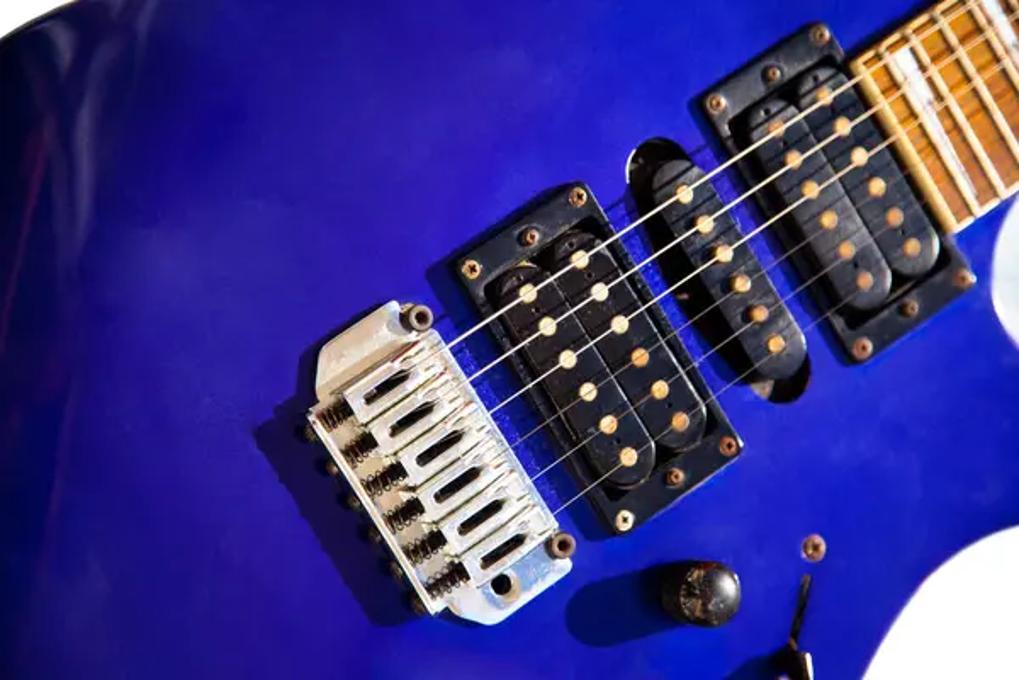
* **real-world larger the fret wire near x=960, y=121/the black pickup frame near x=539, y=242:** the black pickup frame
* **the black pickup frame near x=539, y=242 camera depth:** 50.1 cm
* **true length of the chrome tremolo bridge near x=433, y=470:** 8.5 cm
* **the black humbucker pickup near x=598, y=357 width (real):** 4.2 cm
* **the black humbucker pickup near x=598, y=357 longest dimension:** 8.8 cm
* **the black volume knob near x=700, y=592 width (real):** 2.1 cm
* **width of the black pickup frame near x=539, y=242:** 4.2 cm
